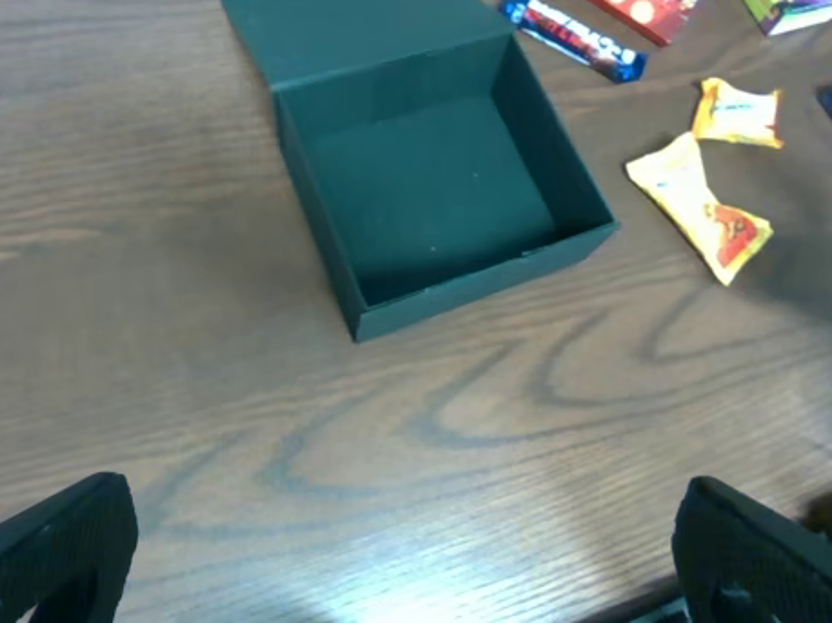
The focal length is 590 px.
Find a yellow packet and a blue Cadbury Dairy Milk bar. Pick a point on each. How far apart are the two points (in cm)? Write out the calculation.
Yellow packet: pixel (729, 233), depth ≈ 49.7 cm
Blue Cadbury Dairy Milk bar: pixel (538, 20), depth ≈ 54.5 cm
Difference across the image ≈ 25.2 cm
Depth difference = 54.5 − 49.7 = 4.8 cm
Straight-line distance = √(difference across the image² + depth difference²) = √(25.2² + 4.8²) = 25.7 cm
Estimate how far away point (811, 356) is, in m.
0.49
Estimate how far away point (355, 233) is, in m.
0.48
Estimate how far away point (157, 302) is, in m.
0.45
